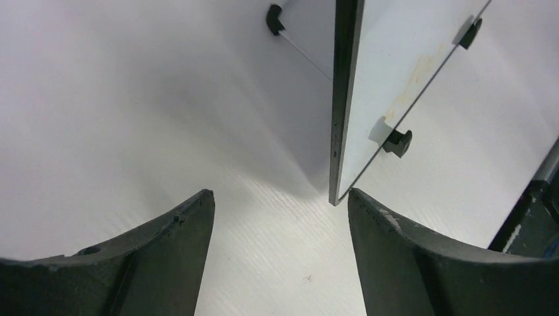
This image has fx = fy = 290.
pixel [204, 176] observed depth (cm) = 21
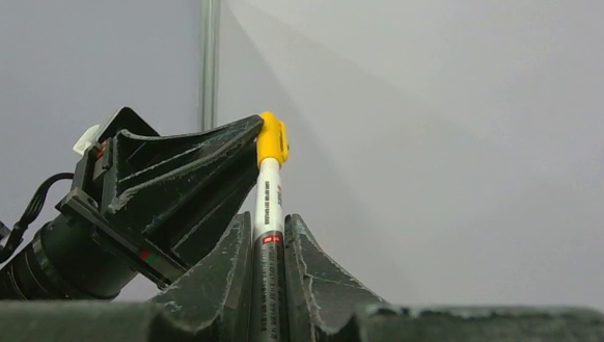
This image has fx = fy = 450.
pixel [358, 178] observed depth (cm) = 80
